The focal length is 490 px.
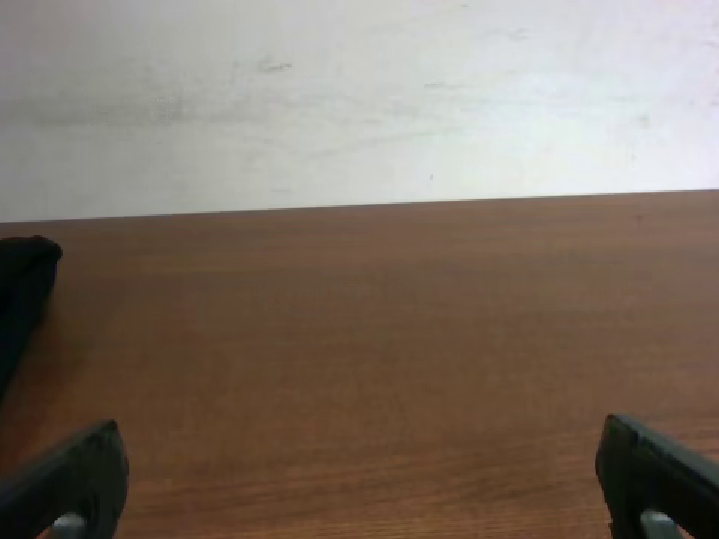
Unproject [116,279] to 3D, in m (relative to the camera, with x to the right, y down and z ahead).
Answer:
(-0.241, 0.010, 0.483)

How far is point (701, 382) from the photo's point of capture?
1.113ft

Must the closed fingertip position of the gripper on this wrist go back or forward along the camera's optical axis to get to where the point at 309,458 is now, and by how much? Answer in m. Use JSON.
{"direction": "forward", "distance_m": 0.198}

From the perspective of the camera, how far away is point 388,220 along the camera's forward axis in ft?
1.926

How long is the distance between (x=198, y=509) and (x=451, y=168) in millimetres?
481

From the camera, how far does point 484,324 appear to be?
0.405 meters

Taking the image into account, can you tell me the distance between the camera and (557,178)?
2.071ft

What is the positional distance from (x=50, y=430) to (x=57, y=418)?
10 millimetres

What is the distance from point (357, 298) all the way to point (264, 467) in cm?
18.8

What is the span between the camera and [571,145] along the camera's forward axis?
0.610 metres

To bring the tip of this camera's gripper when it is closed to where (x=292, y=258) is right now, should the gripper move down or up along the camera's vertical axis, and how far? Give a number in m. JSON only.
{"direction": "up", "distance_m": 0.046}

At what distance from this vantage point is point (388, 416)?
0.321 metres

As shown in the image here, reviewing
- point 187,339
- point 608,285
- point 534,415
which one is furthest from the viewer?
point 608,285

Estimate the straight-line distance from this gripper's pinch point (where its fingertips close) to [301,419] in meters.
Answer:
0.238

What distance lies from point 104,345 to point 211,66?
323 millimetres

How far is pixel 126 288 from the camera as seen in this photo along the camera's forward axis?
18.43 inches

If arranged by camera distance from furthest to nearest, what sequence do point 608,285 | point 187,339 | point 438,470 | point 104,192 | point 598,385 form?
point 104,192
point 608,285
point 187,339
point 598,385
point 438,470

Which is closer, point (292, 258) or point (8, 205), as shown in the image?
point (292, 258)

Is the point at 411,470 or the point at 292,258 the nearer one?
the point at 411,470

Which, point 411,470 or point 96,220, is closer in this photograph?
point 411,470

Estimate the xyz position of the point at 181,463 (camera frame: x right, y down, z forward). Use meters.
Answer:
(-0.107, 0.117, 0.292)

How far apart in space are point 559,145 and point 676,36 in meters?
0.170

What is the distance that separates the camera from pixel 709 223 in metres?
0.557

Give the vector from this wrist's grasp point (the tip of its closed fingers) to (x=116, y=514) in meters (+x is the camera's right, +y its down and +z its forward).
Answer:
(-0.047, 0.013, -0.003)

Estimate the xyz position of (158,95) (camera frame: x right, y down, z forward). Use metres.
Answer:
(-0.227, -0.197, 0.549)

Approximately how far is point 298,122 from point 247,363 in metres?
0.319

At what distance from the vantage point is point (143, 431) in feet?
1.033
